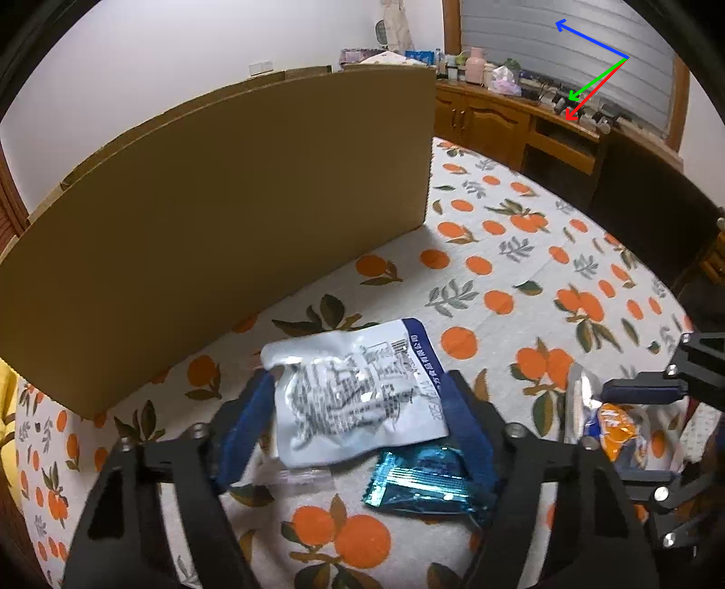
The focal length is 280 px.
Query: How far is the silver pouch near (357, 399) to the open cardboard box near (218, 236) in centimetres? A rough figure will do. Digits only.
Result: 10
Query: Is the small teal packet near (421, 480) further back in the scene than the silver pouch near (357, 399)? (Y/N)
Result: N
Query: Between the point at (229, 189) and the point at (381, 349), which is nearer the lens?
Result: point at (229, 189)
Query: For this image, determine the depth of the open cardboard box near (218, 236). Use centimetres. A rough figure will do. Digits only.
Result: 11
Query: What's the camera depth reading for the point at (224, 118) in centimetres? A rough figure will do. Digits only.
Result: 8
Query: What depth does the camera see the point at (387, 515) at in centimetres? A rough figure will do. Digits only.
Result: 9
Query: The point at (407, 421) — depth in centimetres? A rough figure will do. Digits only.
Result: 11
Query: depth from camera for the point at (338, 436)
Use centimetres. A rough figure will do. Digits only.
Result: 10
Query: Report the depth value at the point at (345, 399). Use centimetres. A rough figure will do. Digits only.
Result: 11
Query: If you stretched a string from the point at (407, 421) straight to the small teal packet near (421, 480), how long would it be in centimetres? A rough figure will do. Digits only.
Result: 3
